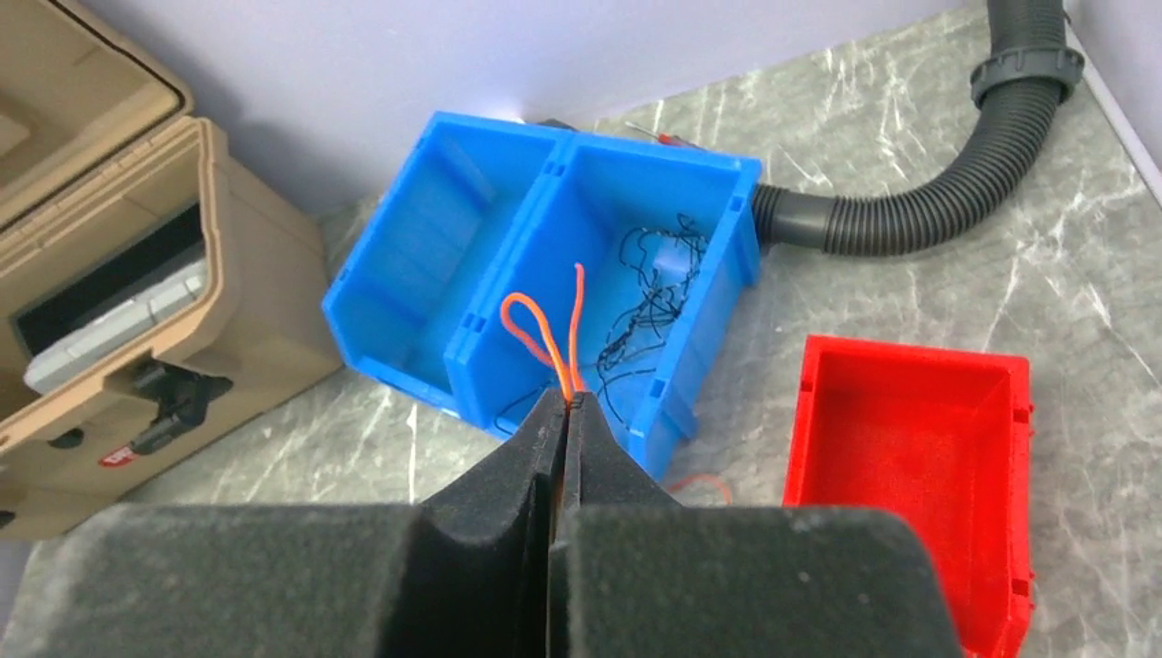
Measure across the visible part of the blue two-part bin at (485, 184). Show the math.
Actual size ≈ 31.0 cm
Opposite edges: (367, 229), (726, 324)
Size in pixels = √((726 − 367)² + (324 − 229)²) = 371 px
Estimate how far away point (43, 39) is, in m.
0.496
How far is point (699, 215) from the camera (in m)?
0.478
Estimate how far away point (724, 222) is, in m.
0.394
